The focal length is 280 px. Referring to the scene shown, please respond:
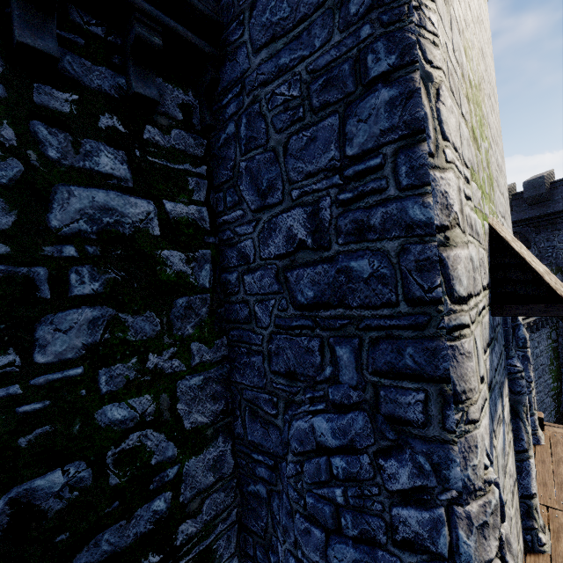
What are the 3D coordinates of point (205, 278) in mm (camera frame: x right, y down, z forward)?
(-1081, -44, 4000)

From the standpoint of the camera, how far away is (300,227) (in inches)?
125

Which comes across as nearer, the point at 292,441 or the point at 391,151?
the point at 391,151

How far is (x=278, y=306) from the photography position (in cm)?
346

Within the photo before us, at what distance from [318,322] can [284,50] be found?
123 inches

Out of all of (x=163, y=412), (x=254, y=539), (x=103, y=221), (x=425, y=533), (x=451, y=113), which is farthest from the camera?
(x=254, y=539)

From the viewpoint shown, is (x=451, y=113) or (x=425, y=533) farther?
(x=451, y=113)

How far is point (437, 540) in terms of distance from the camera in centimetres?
227

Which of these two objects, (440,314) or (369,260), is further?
(369,260)

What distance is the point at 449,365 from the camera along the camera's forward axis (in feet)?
7.70

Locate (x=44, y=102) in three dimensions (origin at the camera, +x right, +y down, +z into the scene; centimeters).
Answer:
(-236, -178, 280)

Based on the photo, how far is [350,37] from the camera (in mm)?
2682

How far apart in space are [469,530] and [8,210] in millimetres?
4810

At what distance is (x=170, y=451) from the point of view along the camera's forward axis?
3.44 metres

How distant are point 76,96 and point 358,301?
3670 millimetres

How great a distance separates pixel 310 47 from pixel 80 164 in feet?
8.98

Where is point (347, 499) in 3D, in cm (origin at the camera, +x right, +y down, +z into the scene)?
(61, 202, 261)

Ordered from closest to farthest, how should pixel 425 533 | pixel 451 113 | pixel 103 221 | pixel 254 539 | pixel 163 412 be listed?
1. pixel 425 533
2. pixel 451 113
3. pixel 103 221
4. pixel 163 412
5. pixel 254 539

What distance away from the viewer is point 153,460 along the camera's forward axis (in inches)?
129

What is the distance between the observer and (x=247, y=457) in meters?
3.98

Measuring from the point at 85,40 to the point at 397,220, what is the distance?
389 centimetres

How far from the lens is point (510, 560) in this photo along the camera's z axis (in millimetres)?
2527

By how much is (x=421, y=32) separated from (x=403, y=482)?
3888mm
